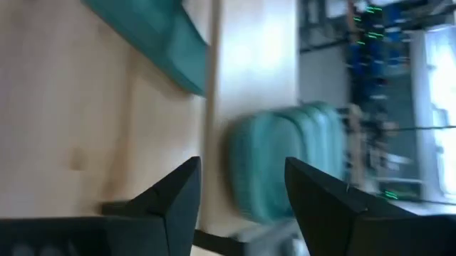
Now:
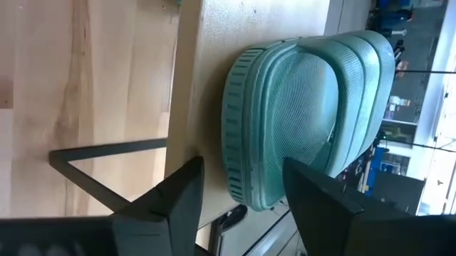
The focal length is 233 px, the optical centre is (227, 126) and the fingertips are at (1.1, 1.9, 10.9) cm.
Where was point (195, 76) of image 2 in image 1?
[213, 132]
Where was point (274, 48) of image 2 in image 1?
[260, 115]
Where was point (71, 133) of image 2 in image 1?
[115, 188]
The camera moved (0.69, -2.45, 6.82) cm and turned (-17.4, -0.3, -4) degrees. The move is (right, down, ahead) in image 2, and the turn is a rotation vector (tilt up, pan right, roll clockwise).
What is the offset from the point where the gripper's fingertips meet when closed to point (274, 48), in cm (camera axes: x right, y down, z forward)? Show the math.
Same point in image 1: (260, 115)
Lens distortion: small
Without the rotation = (260, 115) rotated by (17.4, 0.3, 4) degrees = (267, 43)
Parallax in x = 267 - 274 = -7 px, too small to triangulate
Depth ~ 11.0 cm
Right of the camera = (x - centre x) * depth / focal length = (274 - 227) * 11.0 / 233 = 2.2 cm
Down from the camera = (y - centre y) * depth / focal length = (48 - 126) * 11.0 / 233 = -3.7 cm
Offset = (right, down, depth) - fingertips = (2.2, -3.7, 11.0) - (1.1, 1.9, 10.9) = (1.1, -5.6, 0.1) cm
Would the fingertips close on that exact spot? no
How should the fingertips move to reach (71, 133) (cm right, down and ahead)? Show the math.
Same point in image 1: (115, 188)
Lens distortion: small
Without the rotation = (115, 188) rotated by (17.4, 0.3, 4) degrees = (118, 108)
Parallax in x = 118 - 71 = 47 px
Pixels from centre = 118 - 227 = -109 px
Depth = (focal length * move right - pixels from centre * move ahead) / parallax = (233 * 0.69 - (-109) * 6.82) / 47 = (160.77 - (-743.38)) / 47 = 904.15 / 47 = 19.2 cm
Right of the camera ~ -13.1 cm
Down from the camera ~ 0.6 cm
Offset = (right, down, depth) - fingertips = (-13.1, 0.6, 19.2) - (1.1, 1.9, 10.9) = (-14.2, -1.3, 8.3) cm
Would the fingertips close on that exact spot? no
